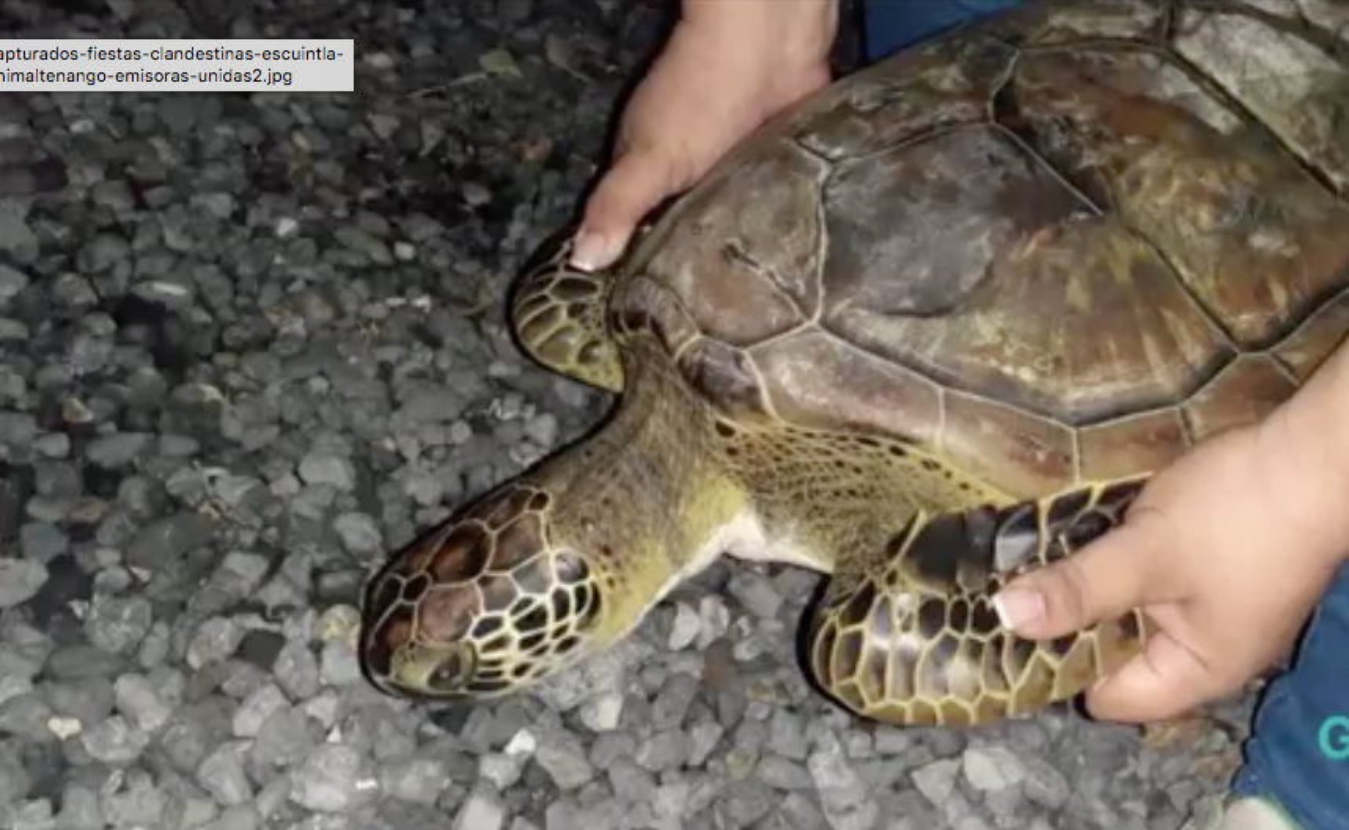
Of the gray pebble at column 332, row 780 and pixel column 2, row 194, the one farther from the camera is pixel column 2, row 194.
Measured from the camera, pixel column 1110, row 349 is 1021 mm away.
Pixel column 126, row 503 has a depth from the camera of 1096 mm.
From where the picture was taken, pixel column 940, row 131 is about 1049 mm away.
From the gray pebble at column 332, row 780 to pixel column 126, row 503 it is 145 mm.
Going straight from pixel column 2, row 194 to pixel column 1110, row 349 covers 452 mm.
